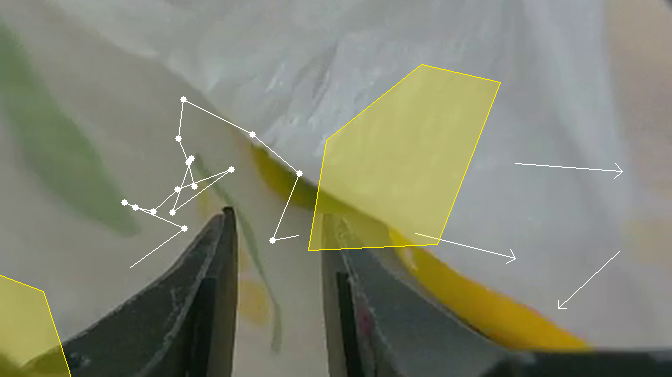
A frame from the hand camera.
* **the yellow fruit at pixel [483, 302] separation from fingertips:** 15.0 cm
